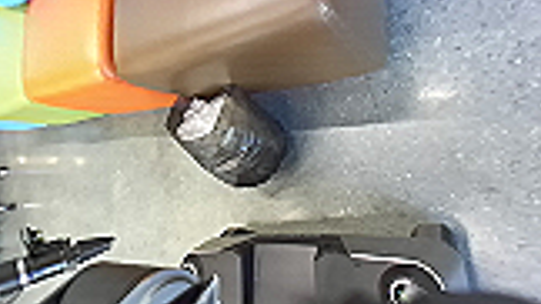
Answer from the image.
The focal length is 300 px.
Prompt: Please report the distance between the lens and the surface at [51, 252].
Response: Around 60.0 centimeters.

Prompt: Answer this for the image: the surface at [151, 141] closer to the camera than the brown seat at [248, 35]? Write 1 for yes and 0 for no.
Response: 0

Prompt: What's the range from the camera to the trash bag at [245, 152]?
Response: It's 78.5 centimeters away.

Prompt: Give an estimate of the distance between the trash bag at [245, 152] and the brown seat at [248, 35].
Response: Best guess: 32.8 centimeters.

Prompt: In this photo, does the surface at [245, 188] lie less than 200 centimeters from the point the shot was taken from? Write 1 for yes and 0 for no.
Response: 1

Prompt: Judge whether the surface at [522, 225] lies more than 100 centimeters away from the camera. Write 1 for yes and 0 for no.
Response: 0

